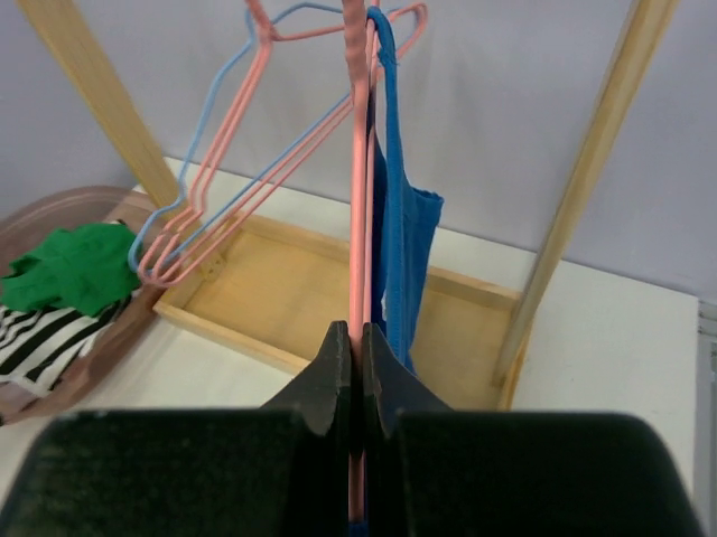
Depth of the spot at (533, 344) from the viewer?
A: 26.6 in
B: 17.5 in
A
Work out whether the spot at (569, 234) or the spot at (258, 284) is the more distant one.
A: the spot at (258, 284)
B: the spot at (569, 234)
A
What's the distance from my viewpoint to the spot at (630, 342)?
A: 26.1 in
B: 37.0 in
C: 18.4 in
A
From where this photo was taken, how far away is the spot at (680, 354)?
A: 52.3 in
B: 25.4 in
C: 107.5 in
B
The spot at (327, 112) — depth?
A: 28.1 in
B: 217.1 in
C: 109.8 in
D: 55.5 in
A
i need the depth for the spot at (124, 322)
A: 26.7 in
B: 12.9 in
A
